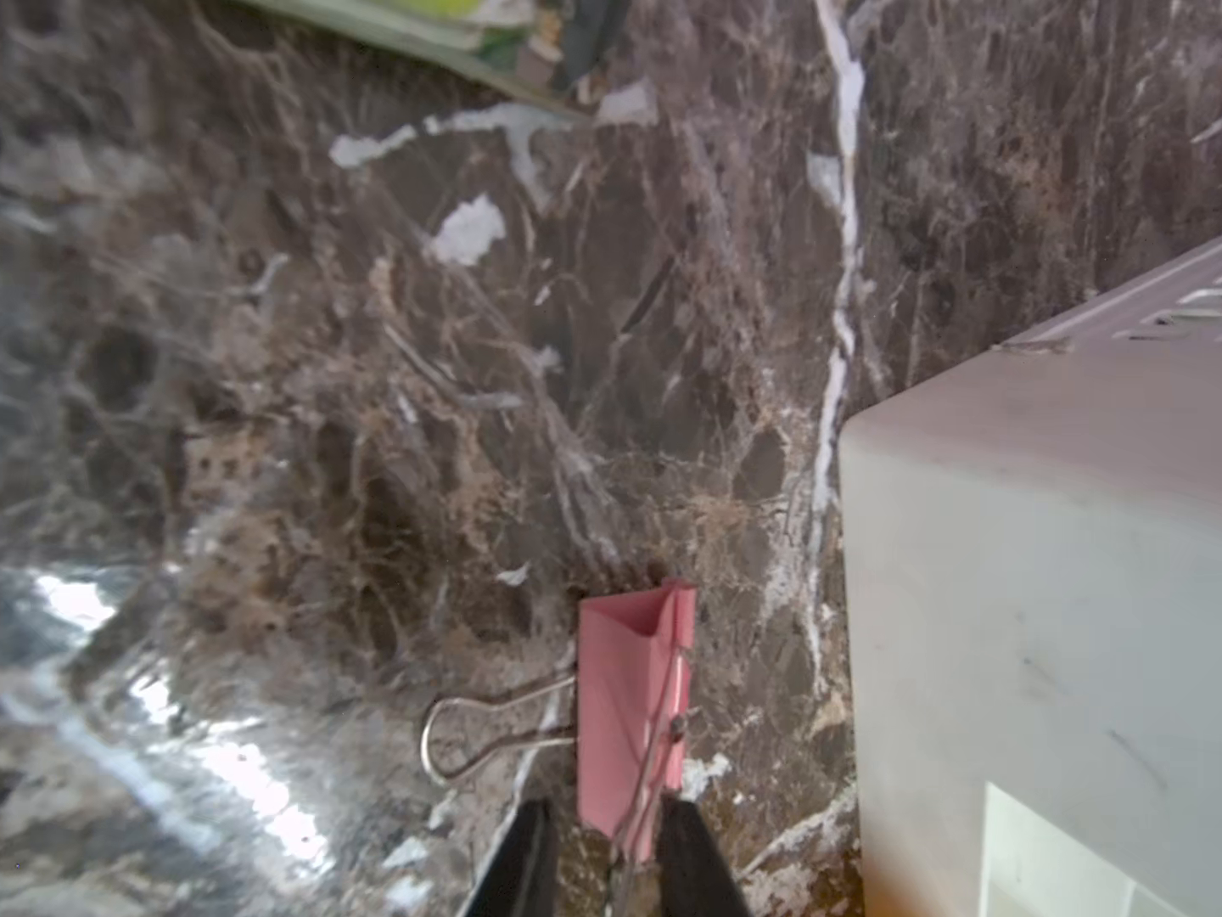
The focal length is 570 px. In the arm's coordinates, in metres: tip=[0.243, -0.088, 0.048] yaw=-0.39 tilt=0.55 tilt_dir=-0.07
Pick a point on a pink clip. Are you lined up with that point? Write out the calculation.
Pink clip: pixel (629, 706)
Where the gripper would land: (527, 712)
Gap right in the image: about 0.015 m
Gap up in the image: about 0.006 m
Image right, in the arm's axes = (cos(yaw), sin(yaw)) = (cos(-0.39), sin(-0.39)) = (0.925, -0.380)
Image up, in the arm's axes = (-sin(yaw), cos(yaw)) = (0.380, 0.925)
Move = gap right * image right + gap up * image up = 0.015 * (0.925, -0.380) + 0.006 * (0.380, 0.925) = (0.016, 0.000) m
New position = tip + move = (0.243, -0.088) + (0.016, 0.000) = (0.259, -0.088) m
Length of the move = sqrt(0.016^2 + 0.000^2) = 0.016 m
Lined up (within 0.02 m)? 0.016 < 0.02, so yes
